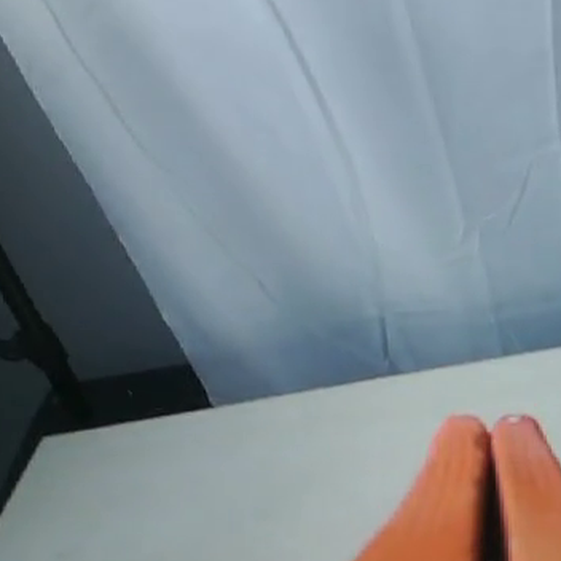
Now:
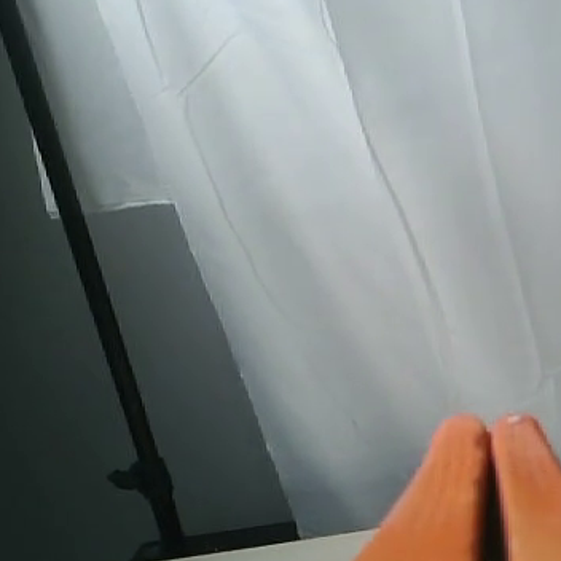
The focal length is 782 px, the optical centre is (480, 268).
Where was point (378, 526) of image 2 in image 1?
[295, 381]
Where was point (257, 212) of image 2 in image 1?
[109, 49]
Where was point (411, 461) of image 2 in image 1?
[326, 319]
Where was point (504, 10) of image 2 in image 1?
out of view
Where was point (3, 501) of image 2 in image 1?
out of view
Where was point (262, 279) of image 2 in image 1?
[128, 130]
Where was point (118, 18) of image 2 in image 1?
out of view
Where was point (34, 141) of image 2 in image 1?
out of view
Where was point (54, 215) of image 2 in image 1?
out of view
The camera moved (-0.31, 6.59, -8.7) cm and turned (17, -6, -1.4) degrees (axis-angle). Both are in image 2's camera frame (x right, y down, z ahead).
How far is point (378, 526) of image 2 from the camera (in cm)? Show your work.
In image 1: (295, 381)
Lens distortion: small
Without the rotation = (295, 381) rotated by (-17, 6, 1.4) degrees = (362, 627)
Disparity in y = 627 − 526 = 101 px
Pixels from centre = 627 − 268 = 359 px
Depth = (focal length × move down − pixels from centre × move ahead) / disparity = (782 × 6.59 − 359 × (-8.7)) / 101 = (5153.38 − (-3123.3)) / 101 = 8276.68 / 101 = 81.9 cm
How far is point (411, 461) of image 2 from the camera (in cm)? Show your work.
In image 1: (326, 319)
Lens distortion: small
Without the rotation = (326, 319) rotated by (-17, 6, 1.4) degrees = (399, 558)
Disparity in y = 558 − 461 = 97 px
Pixels from centre = 558 − 268 = 290 px
Depth = (focal length × move down − pixels from centre × move ahead) / disparity = (782 × 6.59 − 290 × (-8.7)) / 97 = (5153.38 − (-2523)) / 97 = 7676.38 / 97 = 79.1 cm
